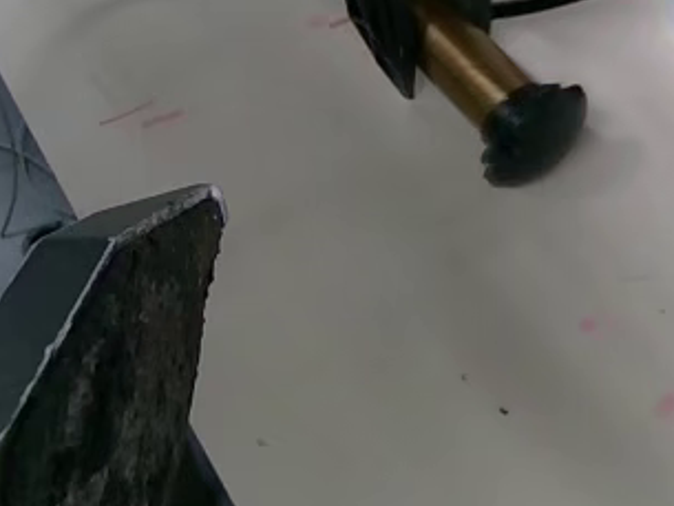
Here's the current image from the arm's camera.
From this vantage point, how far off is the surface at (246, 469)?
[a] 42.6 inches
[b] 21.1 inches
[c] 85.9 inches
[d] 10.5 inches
[d]
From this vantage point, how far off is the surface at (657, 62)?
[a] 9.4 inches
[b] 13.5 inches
[b]
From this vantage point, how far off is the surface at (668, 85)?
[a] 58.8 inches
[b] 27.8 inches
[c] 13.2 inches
[c]
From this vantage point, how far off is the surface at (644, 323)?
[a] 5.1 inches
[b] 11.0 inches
[b]
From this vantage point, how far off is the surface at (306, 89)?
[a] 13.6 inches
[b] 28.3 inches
[a]
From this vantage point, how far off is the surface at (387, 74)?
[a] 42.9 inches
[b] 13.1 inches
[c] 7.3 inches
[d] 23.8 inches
[b]
